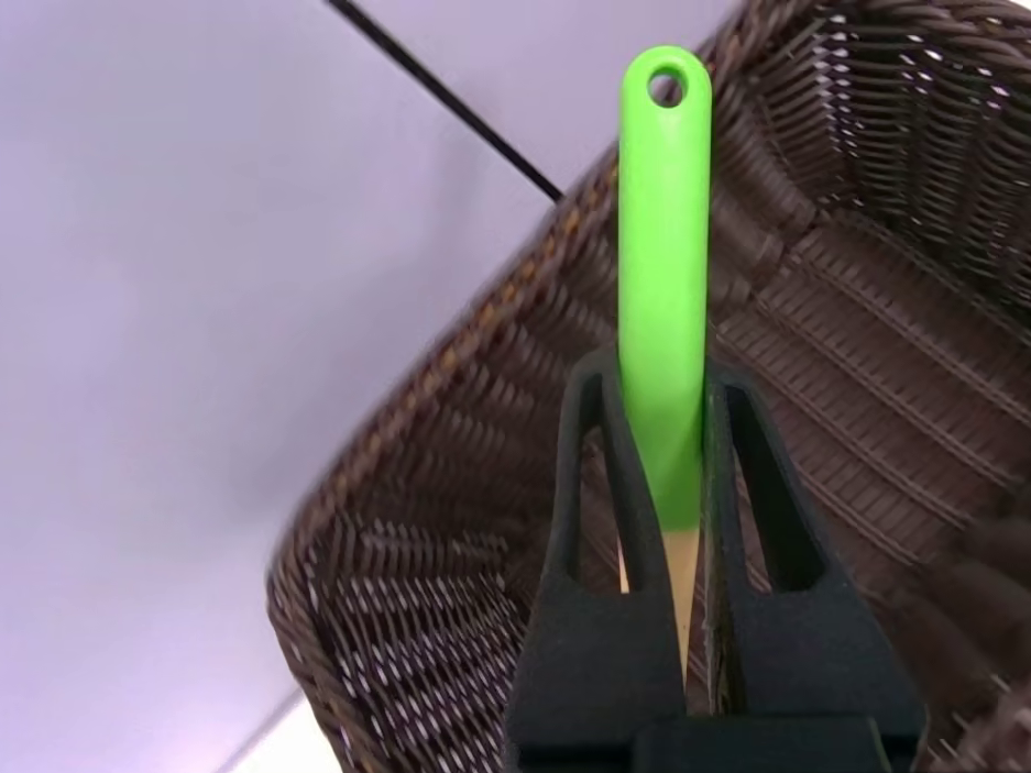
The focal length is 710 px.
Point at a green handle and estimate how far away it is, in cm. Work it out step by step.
Location: (667, 133)
Endpoints: (619, 287), (706, 289)
Span in pixels = sqrt((706 - 619)^2 + (289 - 287)^2) = 87 px
Real span: about 1.4 cm
Depth = focal length * real span / span in pixels = 710 * 1.4 / 87 = 11.4 cm
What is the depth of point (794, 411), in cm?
28.4
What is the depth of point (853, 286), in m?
0.28
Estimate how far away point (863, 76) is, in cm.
22.6
